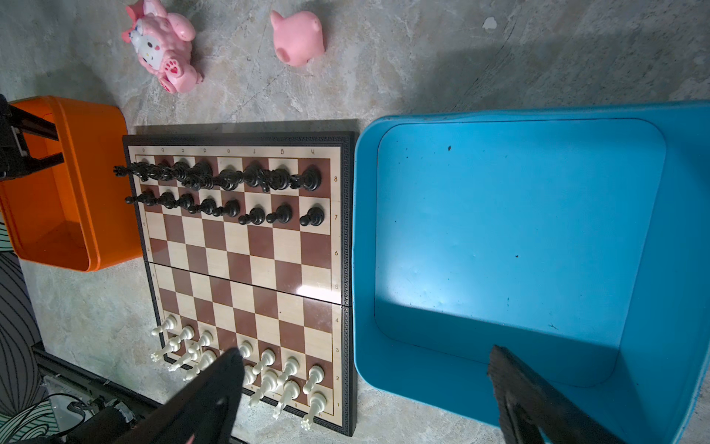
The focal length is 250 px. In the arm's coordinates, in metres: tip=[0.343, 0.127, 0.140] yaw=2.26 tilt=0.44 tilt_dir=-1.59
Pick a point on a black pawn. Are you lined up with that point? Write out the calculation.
Black pawn: at (314, 218)
Going straight down, the gripper lands at: (413, 253)
Offset right in the picture ≈ -0.081 m
Offset up in the picture ≈ 0.028 m
Picture right, in the arm's axes = (cos(yaw), sin(yaw)) = (cos(2.26), sin(2.26)) = (-0.636, 0.772)
Picture up, in the arm's axes = (-sin(yaw), cos(yaw)) = (-0.772, -0.636)
Move = offset right × picture right + offset up × picture up = -0.081 × (-0.636, 0.772) + 0.028 × (-0.772, -0.636) = (0.030, -0.080) m
Goal = tip + move = (0.343, 0.127) + (0.030, -0.080) = (0.373, 0.047) m
Distance to move = √(0.030² + (-0.080)²) = 0.085 m
Lined up (within 0.02 m)? 0.085 ≥ 0.02, so no
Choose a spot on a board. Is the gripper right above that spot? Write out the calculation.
Board: at (255, 284)
Going straight down, the gripper lands at: (413, 253)
Offset right in the picture ≈ -0.162 m
Offset up in the picture ≈ -0.045 m
Picture right, in the arm's axes = (cos(yaw), sin(yaw)) = (cos(2.26), sin(2.26)) = (-0.636, 0.772)
Picture up, in the arm's axes = (-sin(yaw), cos(yaw)) = (-0.772, -0.636)
Move = offset right × picture right + offset up × picture up = -0.162 × (-0.636, 0.772) + (-0.045) × (-0.772, -0.636) = (0.138, -0.096) m
Goal = tip + move = (0.343, 0.127) + (0.138, -0.096) = (0.481, 0.031) m
Distance to move = √(0.138² + (-0.096)²) = 0.168 m
Lined up (within 0.02 m)? 0.168 ≥ 0.02, so no
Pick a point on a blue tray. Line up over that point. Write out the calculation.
Blue tray: at (531, 222)
Going straight down, the gripper lands at: (413, 253)
Offset right in the picture ≈ 0.084 m
Offset up in the picture ≈ 0.030 m
Picture right, in the arm's axes = (cos(yaw), sin(yaw)) = (cos(2.26), sin(2.26)) = (-0.636, 0.772)
Picture up, in the arm's axes = (-sin(yaw), cos(yaw)) = (-0.772, -0.636)
Move = offset right × picture right + offset up × picture up = 0.084 × (-0.636, 0.772) + 0.030 × (-0.772, -0.636) = (-0.077, 0.046) m
Goal = tip + move = (0.343, 0.127) + (-0.077, 0.046) = (0.266, 0.173) m
Distance to move = √((-0.077)² + 0.046²) = 0.090 m
Lined up before moving (within 0.02 m)? 0.090 ≥ 0.02, so no
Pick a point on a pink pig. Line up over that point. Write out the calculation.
Pink pig: at (161, 34)
Going straight down, the gripper lands at: (413, 253)
Offset right in the picture ≈ -0.218 m
Offset up in the picture ≈ 0.174 m
Picture right, in the arm's axes = (cos(yaw), sin(yaw)) = (cos(2.26), sin(2.26)) = (-0.636, 0.772)
Picture up, in the arm's axes = (-sin(yaw), cos(yaw)) = (-0.772, -0.636)
Move = offset right × picture right + offset up × picture up = -0.218 × (-0.636, 0.772) + 0.174 × (-0.772, -0.636) = (0.004, -0.279) m
Goal = tip + move = (0.343, 0.127) + (0.004, -0.279) = (0.347, -0.152) m
Distance to move = √(0.004² + (-0.279)²) = 0.279 m
Lined up before moving (within 0.02 m)? 0.279 ≥ 0.02, so no
